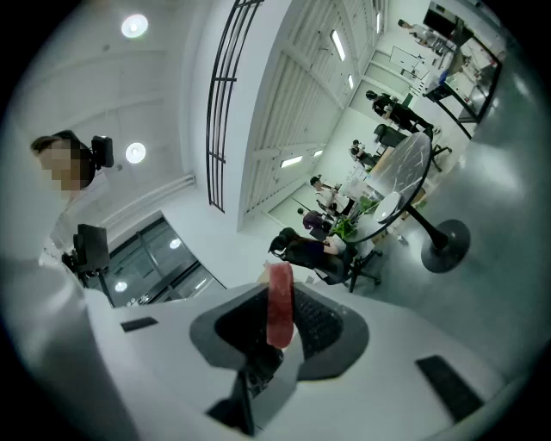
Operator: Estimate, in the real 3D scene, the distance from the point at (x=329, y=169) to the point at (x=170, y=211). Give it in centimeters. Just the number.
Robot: 652.0
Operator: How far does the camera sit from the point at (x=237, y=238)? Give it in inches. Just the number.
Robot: 127.6
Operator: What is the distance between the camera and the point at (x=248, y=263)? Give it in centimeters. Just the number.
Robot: 290.1
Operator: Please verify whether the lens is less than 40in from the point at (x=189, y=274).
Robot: no
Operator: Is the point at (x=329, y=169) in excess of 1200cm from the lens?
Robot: no
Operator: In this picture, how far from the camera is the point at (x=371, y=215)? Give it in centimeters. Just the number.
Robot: 57.9
